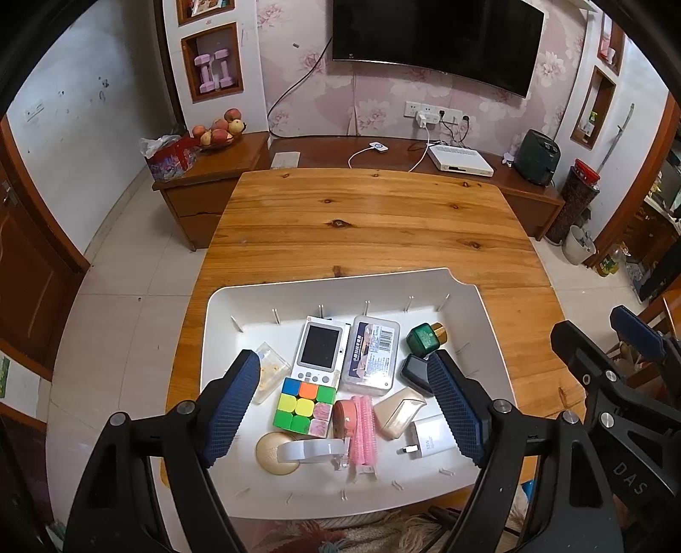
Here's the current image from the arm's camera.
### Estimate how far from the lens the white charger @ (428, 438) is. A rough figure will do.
24 centimeters.

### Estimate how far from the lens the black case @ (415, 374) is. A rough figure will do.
29 centimeters.

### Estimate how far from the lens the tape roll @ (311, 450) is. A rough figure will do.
20 centimeters.

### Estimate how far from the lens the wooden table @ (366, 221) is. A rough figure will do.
46 centimeters.

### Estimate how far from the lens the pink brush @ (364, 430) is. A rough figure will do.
25 centimeters.

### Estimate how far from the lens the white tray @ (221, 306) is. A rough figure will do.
28 centimeters.

